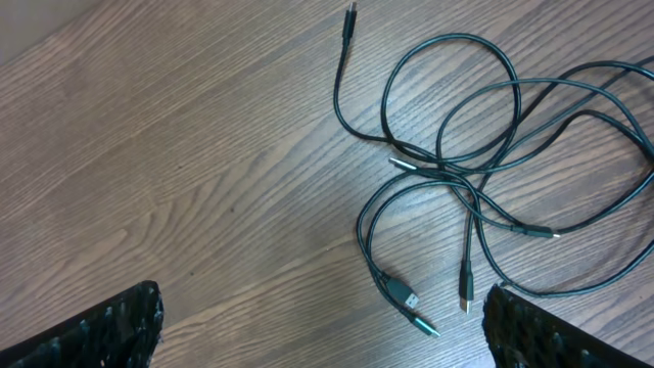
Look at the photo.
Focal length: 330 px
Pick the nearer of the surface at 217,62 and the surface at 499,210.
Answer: Closer: the surface at 499,210
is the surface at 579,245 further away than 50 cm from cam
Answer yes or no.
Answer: no
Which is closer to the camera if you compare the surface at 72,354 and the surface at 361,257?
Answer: The surface at 72,354 is closer to the camera.
